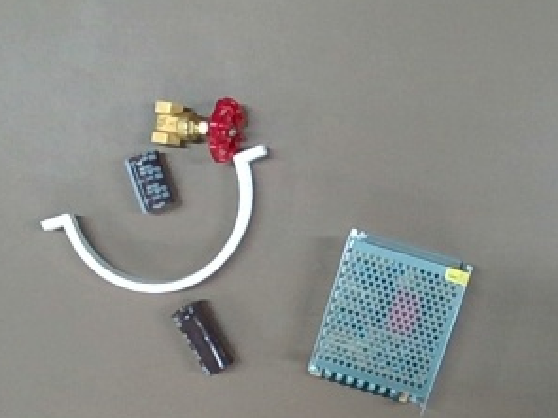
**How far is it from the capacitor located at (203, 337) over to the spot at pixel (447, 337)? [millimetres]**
202 mm

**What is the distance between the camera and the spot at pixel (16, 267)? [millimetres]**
640 mm

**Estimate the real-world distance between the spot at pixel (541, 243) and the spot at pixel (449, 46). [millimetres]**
180 mm

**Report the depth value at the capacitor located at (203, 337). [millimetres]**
613 mm

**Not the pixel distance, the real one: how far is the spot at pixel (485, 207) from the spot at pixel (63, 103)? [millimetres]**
366 mm

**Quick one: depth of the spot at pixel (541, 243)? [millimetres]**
615 mm

